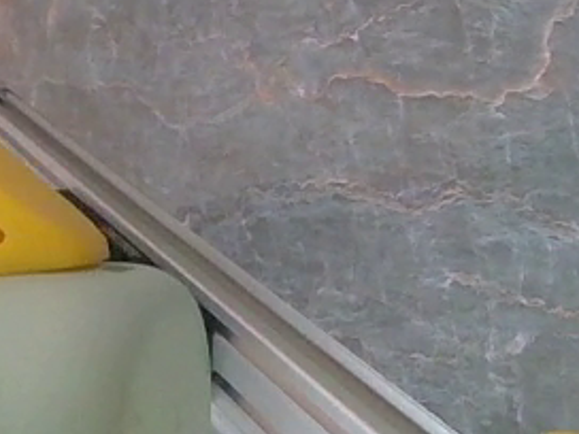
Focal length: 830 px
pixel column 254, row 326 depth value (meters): 0.397
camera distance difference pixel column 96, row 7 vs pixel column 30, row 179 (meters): 0.379
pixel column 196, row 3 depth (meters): 0.390
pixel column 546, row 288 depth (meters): 0.257
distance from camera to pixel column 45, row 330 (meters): 0.084
